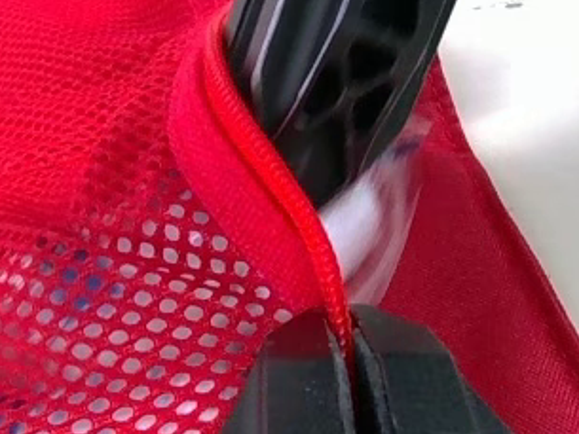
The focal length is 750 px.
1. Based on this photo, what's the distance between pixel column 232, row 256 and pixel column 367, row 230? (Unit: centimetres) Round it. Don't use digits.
three centimetres
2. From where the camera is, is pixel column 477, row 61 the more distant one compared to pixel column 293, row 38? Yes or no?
yes
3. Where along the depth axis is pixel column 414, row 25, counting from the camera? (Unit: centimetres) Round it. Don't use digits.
eleven centimetres
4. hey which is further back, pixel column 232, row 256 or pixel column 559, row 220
pixel column 559, row 220
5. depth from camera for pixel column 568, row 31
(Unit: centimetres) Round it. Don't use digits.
eighteen centimetres
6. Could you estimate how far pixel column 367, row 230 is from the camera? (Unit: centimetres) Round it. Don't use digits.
thirteen centimetres
